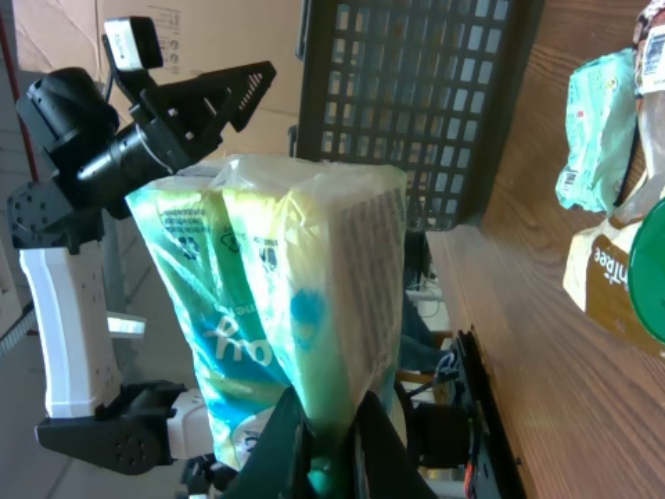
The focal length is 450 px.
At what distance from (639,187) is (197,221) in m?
0.338

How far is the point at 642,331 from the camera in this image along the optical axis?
0.265 meters

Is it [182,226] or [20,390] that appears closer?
[182,226]

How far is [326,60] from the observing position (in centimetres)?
52.4

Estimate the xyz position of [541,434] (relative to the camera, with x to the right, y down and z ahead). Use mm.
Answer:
(190, 169, 404)

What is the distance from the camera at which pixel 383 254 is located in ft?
0.305

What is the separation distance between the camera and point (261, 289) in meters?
0.084

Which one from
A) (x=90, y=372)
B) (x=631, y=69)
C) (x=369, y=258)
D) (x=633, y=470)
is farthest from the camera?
(x=90, y=372)

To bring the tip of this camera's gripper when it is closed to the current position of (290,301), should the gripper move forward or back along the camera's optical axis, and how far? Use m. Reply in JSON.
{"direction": "back", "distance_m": 0.017}

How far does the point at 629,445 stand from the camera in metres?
0.295

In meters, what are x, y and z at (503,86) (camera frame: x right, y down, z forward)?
(0.216, -0.205, 0.558)

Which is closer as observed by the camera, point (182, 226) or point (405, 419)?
point (182, 226)

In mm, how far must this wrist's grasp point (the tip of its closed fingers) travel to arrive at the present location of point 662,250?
162

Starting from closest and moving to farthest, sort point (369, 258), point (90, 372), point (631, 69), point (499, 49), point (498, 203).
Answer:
point (369, 258) < point (631, 69) < point (90, 372) < point (499, 49) < point (498, 203)

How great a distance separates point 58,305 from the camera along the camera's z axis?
18.00 inches

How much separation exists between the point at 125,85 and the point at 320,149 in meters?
0.250

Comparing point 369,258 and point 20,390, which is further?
point 20,390

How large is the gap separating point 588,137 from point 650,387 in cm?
19.0

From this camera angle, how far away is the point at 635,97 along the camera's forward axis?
12.29 inches

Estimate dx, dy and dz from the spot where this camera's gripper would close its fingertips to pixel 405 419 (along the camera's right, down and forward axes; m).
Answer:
(0.079, 0.154, 0.402)

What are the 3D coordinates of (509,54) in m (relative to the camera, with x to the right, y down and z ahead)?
(0.216, -0.238, 0.541)

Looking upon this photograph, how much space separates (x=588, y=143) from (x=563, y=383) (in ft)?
0.662

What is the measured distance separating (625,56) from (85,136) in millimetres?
456

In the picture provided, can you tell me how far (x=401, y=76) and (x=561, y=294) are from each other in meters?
0.312

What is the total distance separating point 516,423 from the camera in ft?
1.492

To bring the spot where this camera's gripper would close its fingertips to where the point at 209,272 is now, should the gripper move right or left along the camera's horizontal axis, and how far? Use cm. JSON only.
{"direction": "left", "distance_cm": 2.8}

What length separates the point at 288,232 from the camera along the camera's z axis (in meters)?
0.075
